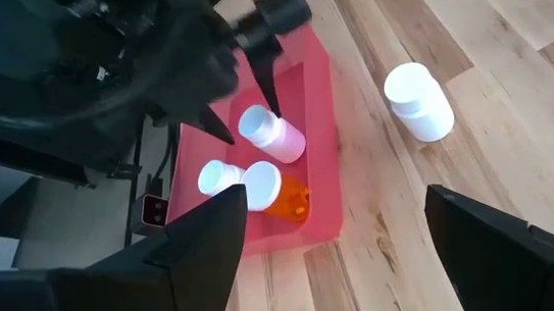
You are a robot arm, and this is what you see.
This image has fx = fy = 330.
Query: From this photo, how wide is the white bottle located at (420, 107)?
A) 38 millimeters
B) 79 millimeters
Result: A
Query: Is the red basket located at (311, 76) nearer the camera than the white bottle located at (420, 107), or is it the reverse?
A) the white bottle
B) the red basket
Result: A
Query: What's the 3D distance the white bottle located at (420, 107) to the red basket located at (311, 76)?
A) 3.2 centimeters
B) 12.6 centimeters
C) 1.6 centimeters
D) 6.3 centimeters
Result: B
